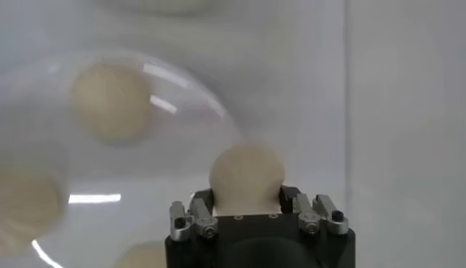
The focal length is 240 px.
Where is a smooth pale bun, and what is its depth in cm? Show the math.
Pixel: (111, 89)
Edges: (111, 64), (111, 140)
Apparent size = 140 - 64 = 76 px
Actual size ≈ 8.6 cm
Distance = focal length * actual size / apparent size = 240 * 8.6 / 76 = 27.2 cm
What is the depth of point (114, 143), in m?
0.277
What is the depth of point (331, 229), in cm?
14.7
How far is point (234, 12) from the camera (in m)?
0.341
